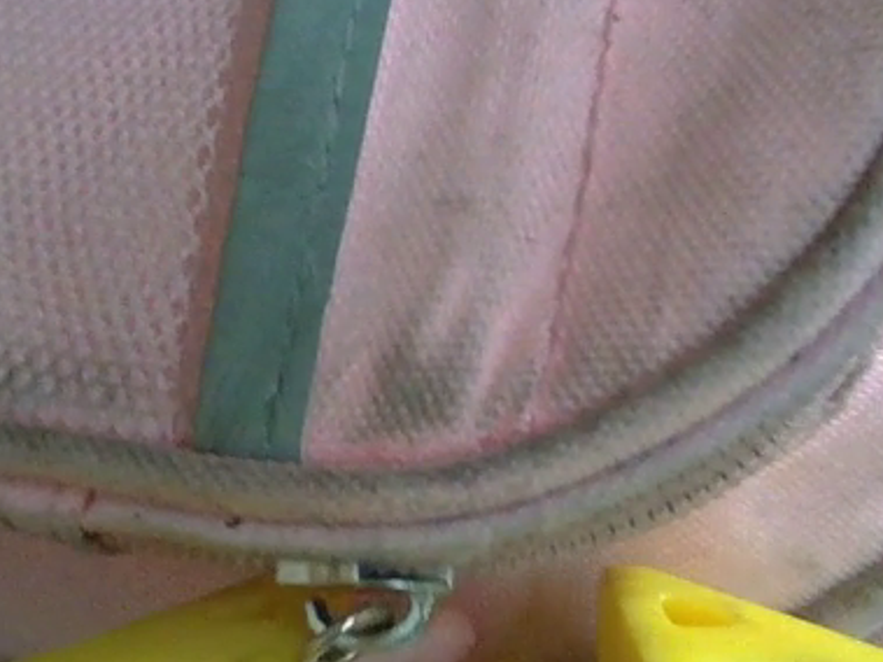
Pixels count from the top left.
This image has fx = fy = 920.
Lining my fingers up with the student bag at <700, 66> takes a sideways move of 2 centimeters to the right.
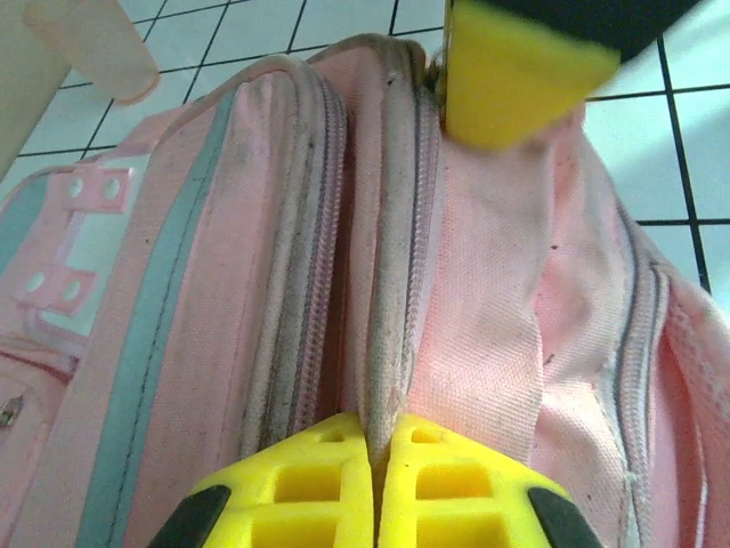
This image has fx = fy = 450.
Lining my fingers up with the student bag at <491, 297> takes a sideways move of 3 centimeters to the right.
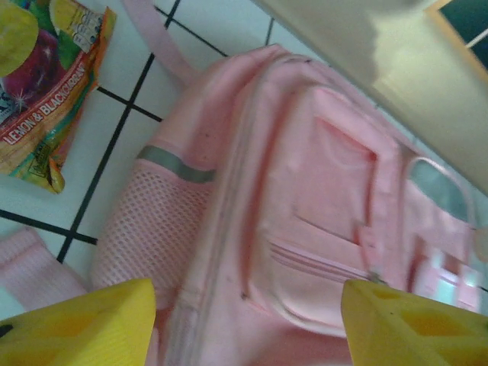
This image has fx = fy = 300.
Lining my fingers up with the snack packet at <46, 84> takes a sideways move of 11 centimeters to the left.
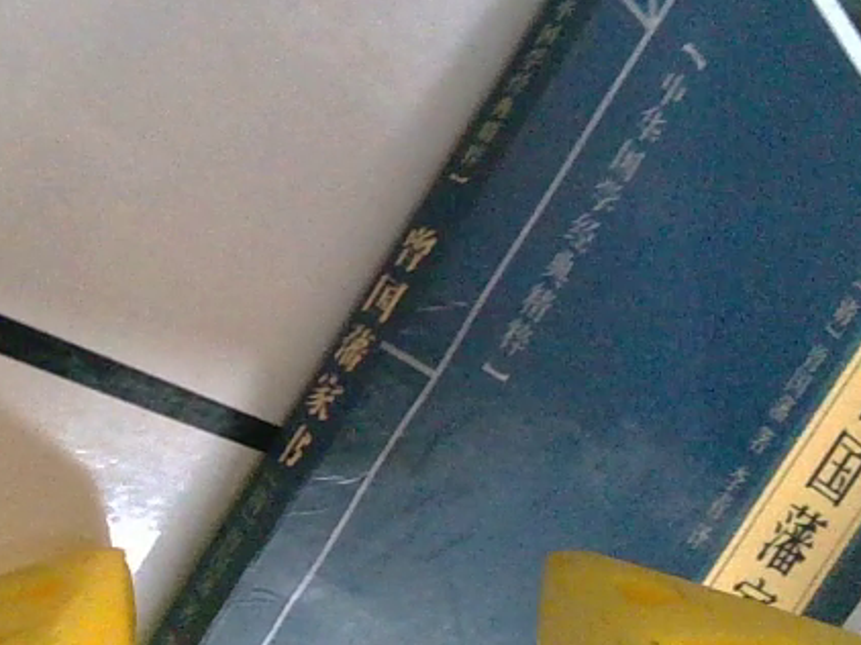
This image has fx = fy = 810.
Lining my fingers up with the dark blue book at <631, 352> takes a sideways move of 4 centimeters to the right.
